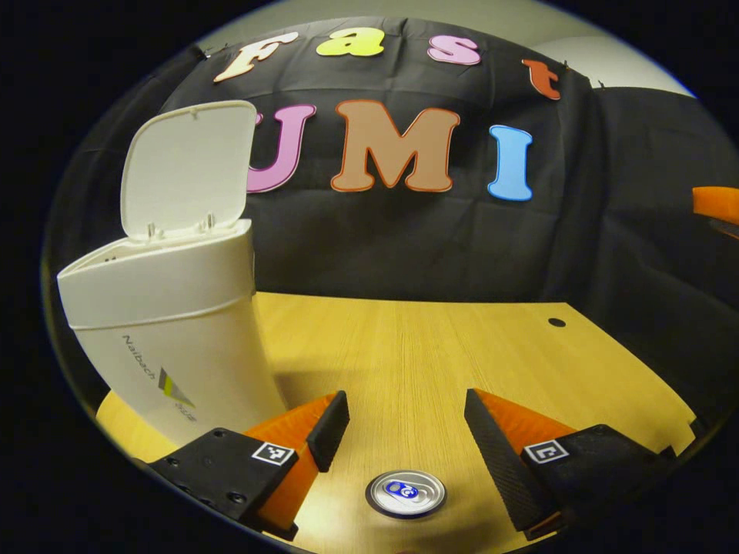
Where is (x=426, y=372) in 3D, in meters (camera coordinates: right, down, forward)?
(0.086, 0.173, 0.354)

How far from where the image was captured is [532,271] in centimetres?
61.8

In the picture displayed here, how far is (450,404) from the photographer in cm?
27.8

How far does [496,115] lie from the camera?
1.547 ft

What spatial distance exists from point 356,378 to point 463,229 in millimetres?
520

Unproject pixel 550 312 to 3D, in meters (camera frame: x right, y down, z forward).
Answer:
(0.491, 0.113, 0.524)

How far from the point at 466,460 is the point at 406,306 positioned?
0.453 metres

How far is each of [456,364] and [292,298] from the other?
18.80 inches

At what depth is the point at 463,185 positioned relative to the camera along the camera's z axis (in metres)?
0.578

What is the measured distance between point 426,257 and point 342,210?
280 millimetres

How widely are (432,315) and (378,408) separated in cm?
33.1

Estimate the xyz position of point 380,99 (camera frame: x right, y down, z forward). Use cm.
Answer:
(0.3, -54.4, 49.1)

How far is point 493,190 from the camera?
0.564 meters

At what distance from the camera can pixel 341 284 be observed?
0.724 metres

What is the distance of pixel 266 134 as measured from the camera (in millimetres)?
537

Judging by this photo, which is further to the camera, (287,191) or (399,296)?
(399,296)

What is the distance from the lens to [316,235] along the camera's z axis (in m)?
0.661

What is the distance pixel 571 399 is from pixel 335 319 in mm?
503

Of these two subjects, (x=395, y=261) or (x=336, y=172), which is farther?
(x=395, y=261)

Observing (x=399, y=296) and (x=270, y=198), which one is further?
(x=399, y=296)

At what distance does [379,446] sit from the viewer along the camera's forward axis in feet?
0.724
